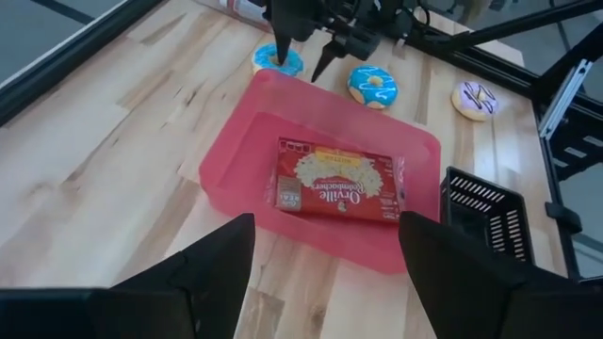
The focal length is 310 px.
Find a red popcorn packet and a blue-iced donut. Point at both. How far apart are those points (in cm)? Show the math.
Red popcorn packet: at (334, 182), depth ≈ 38.2 cm
Blue-iced donut: at (371, 84), depth ≈ 48.8 cm
Difference in the image plane ≈ 16.9 cm
Depth difference = 48.8 − 38.2 = 10.6 cm
Total distance = √(difference in the image plane² + depth difference²) = √(16.9² + 10.6²) = 19.9 cm
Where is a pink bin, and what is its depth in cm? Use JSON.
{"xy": [285, 108], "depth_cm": 42.6}
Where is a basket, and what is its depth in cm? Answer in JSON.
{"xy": [482, 208], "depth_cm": 42.8}
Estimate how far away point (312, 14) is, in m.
0.343
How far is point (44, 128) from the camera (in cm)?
34.2
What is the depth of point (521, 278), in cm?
6.1
